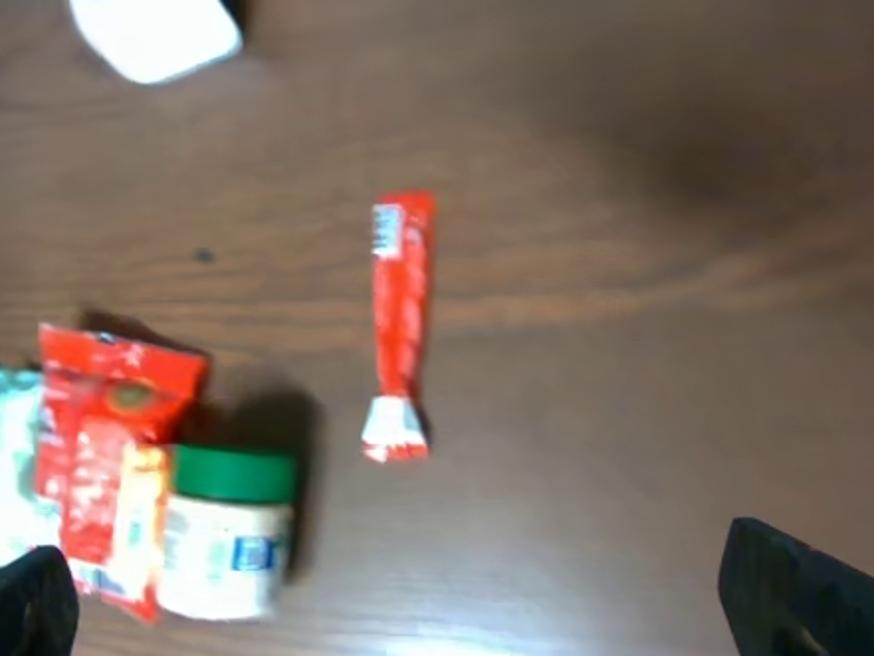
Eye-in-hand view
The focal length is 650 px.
Question: Which side of the red packet at 393,437 needs a block so the package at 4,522 can't slide sideways into it, right or left, from the camera's view?
Answer: Left.

Question: In a mirrored copy of the camera image, which side of the package would the red packet at 393,437 appear on: right or left?
Answer: Left.

